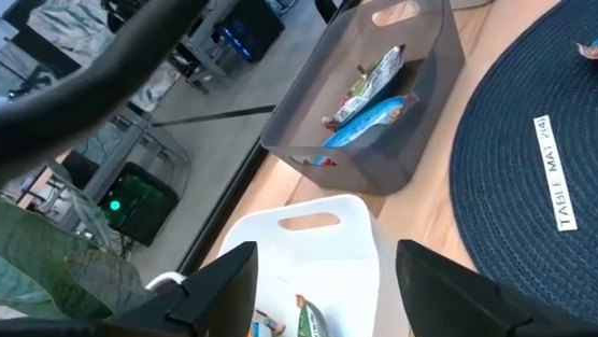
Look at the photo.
> So is the white strip near (x=560, y=199) left of the fingers, or right of them?
Right.
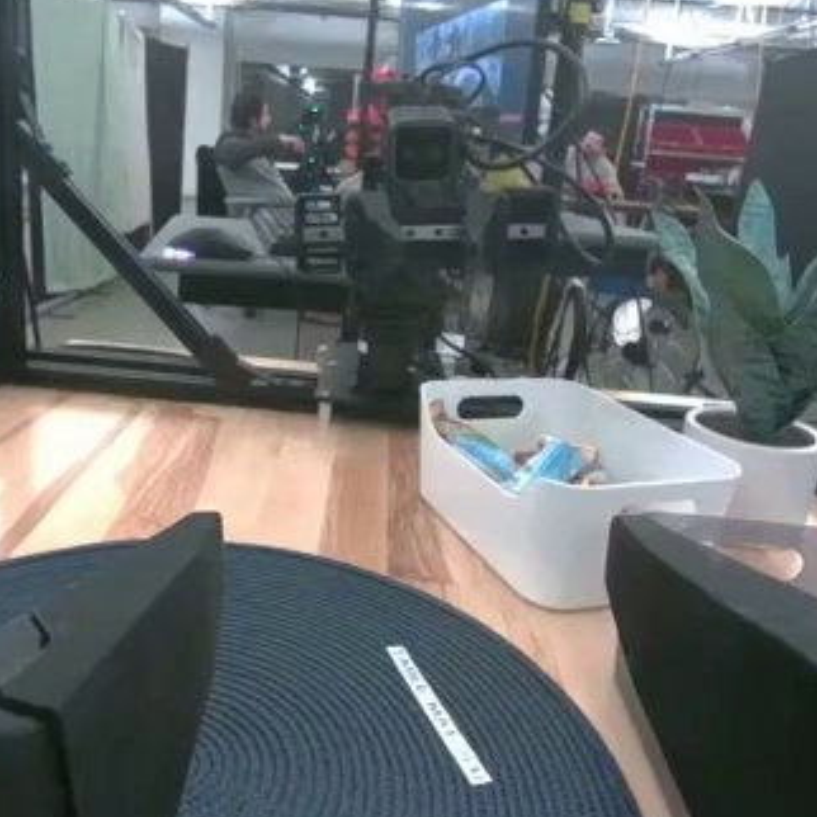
> So is the white bin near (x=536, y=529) left of the fingers, or right of them?
Right.
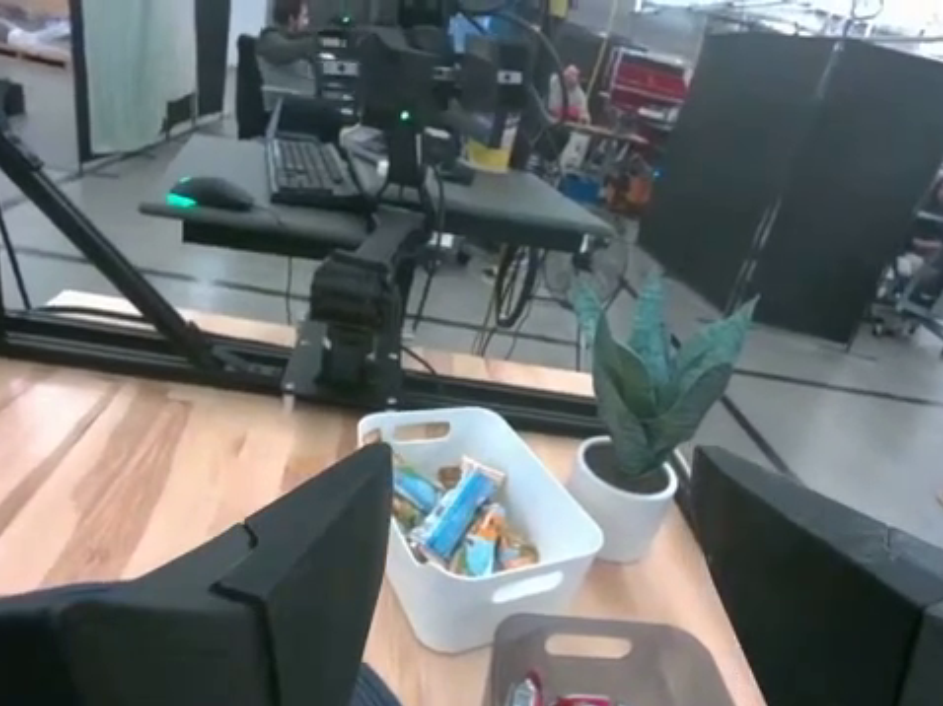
> So is the white bin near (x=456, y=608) left of the fingers, or right of them?
Left.
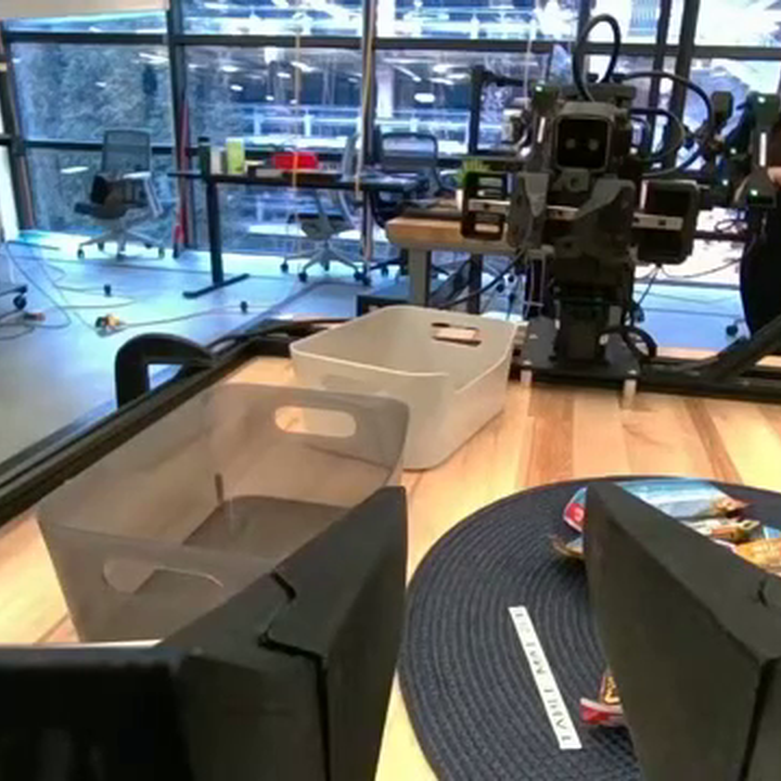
> So is the white strip near (x=558, y=717) left of the fingers, or right of them?
Right.
